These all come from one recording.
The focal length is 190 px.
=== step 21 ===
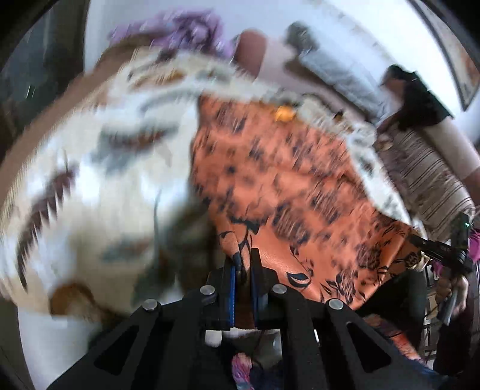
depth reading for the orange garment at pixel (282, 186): 268 mm
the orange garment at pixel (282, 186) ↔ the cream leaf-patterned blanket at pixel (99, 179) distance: 265 mm
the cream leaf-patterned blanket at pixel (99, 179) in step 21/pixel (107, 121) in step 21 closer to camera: the cream leaf-patterned blanket at pixel (99, 179) in step 21
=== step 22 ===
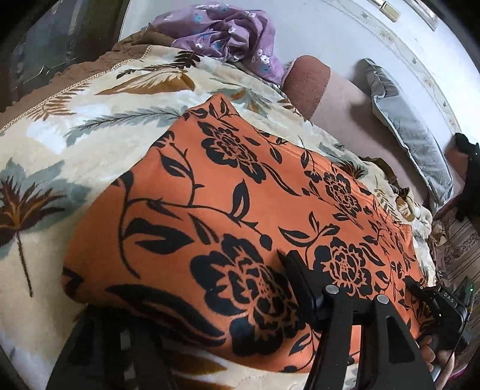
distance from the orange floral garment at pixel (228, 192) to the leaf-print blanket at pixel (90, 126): 185 mm
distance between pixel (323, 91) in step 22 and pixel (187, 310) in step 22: 553 mm
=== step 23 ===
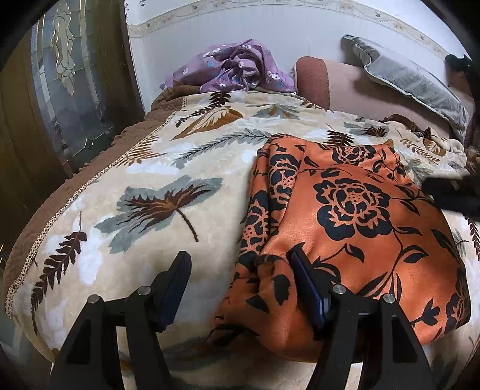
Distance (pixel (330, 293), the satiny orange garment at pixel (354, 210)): 84 mm
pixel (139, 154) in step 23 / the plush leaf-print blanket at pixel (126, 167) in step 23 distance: 54 mm
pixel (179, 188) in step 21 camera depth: 239 mm
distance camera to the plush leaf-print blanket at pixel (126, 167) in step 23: 297 mm
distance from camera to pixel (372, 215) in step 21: 341 mm
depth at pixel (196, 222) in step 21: 225 mm
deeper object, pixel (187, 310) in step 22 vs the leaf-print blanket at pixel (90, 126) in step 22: the leaf-print blanket at pixel (90, 126) in step 22
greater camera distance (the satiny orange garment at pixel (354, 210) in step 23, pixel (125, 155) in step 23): pixel (125, 155) in step 23
